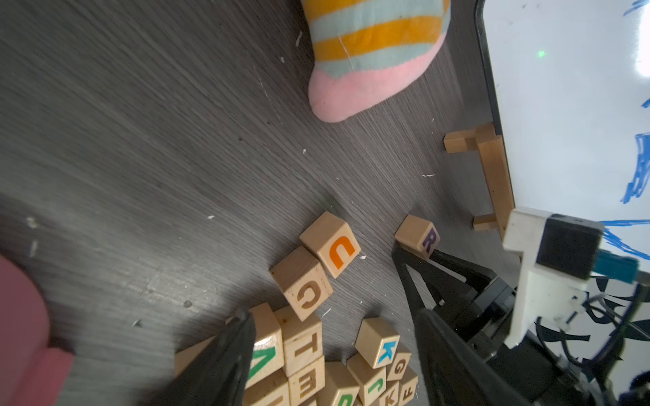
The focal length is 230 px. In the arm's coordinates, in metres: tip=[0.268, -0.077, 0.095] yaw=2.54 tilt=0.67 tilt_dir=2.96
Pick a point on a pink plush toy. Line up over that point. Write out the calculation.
Pink plush toy: pixel (375, 40)
Where the gripper would land: (262, 252)
Offset right in the picture ~ 0.035 m
Offset up in the picture ~ 0.113 m
Picture right, in the arm's axes = (cos(yaw), sin(yaw)) = (cos(2.54), sin(2.54)) = (-0.824, 0.566)
Picture up, in the arm's axes = (-sin(yaw), cos(yaw)) = (-0.566, -0.824)
Move = offset right * picture right + offset up * picture up = 0.035 * (-0.824, 0.566) + 0.113 * (-0.566, -0.824) = (-0.093, -0.073) m
New position = tip + move = (0.268, -0.077) + (-0.093, -0.073) = (0.175, -0.150) m
Distance to move = sqrt((-0.093)**2 + (-0.073)**2) = 0.118 m
Lined up before moving (within 0.02 m)? 0.118 >= 0.02, so no
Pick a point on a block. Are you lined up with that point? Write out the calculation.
Block: pixel (328, 239)
Where the gripper would land: (262, 252)
Offset right in the picture ~ 0.036 m
Offset up in the picture ~ 0.010 m
Picture right, in the arm's axes = (cos(yaw), sin(yaw)) = (cos(2.54), sin(2.54)) = (-0.824, 0.566)
Picture up, in the arm's axes = (-sin(yaw), cos(yaw)) = (-0.566, -0.824)
Move = offset right * picture right + offset up * picture up = 0.036 * (-0.824, 0.566) + 0.010 * (-0.566, -0.824) = (-0.035, 0.012) m
New position = tip + move = (0.268, -0.077) + (-0.035, 0.012) = (0.233, -0.065) m
Distance to move = sqrt((-0.035)**2 + 0.012**2) = 0.037 m
Lined up (within 0.02 m)? 0.037 >= 0.02, so no
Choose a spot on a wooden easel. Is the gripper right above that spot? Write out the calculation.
Wooden easel: pixel (479, 138)
Where the gripper would land: (262, 252)
Offset right in the picture ~ 0.203 m
Offset up in the picture ~ 0.074 m
Picture right, in the arm's axes = (cos(yaw), sin(yaw)) = (cos(2.54), sin(2.54)) = (-0.824, 0.566)
Picture up, in the arm's axes = (-sin(yaw), cos(yaw)) = (-0.566, -0.824)
Move = offset right * picture right + offset up * picture up = 0.203 * (-0.824, 0.566) + 0.074 * (-0.566, -0.824) = (-0.209, 0.054) m
New position = tip + move = (0.268, -0.077) + (-0.209, 0.054) = (0.059, -0.023) m
Distance to move = sqrt((-0.209)**2 + 0.054**2) = 0.216 m
Lined up (within 0.02 m)? 0.216 >= 0.02, so no
